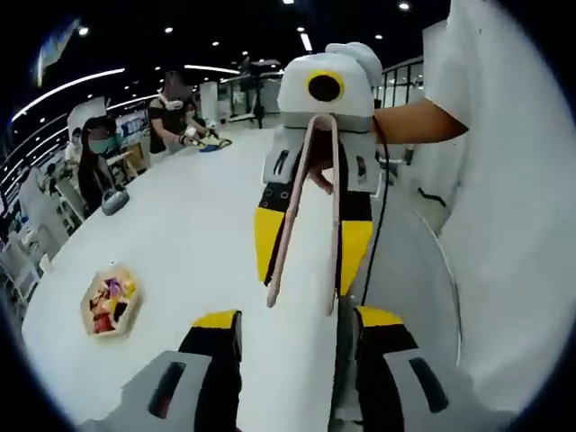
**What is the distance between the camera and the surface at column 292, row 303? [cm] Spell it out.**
thirty-two centimetres

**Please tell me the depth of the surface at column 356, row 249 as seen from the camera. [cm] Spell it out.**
fourteen centimetres

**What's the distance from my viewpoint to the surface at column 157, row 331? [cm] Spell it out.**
twenty centimetres

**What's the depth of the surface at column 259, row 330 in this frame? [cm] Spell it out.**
twenty-six centimetres

